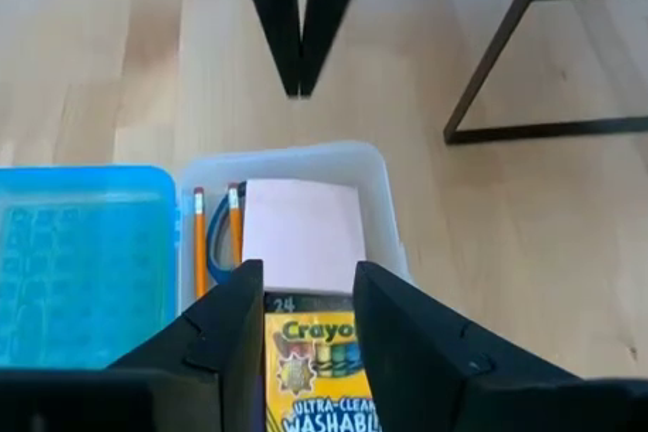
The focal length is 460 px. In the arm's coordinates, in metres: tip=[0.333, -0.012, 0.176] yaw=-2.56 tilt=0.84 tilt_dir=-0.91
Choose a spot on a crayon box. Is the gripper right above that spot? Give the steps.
Crayon box: pixel (317, 368)
Where the gripper would land: (312, 373)
Offset right in the picture ≈ 0.003 m
Offset up in the picture ≈ 0.003 m
Picture right, in the arm's axes = (cos(yaw), sin(yaw)) = (cos(-2.56), sin(-2.56)) = (-0.836, -0.549)
Picture up, in the arm's axes = (-sin(yaw), cos(yaw)) = (0.549, -0.836)
Move = offset right × picture right + offset up × picture up = 0.003 × (-0.836, -0.549) + 0.003 × (0.549, -0.836) = (-0.001, -0.004) m
New position = tip + move = (0.333, -0.012) + (-0.001, -0.004) = (0.332, -0.016) m
Length of the move = √((-0.001)² + (-0.004)²) = 0.004 m
Lined up (within 0.02 m)? 0.004 < 0.02, so yes
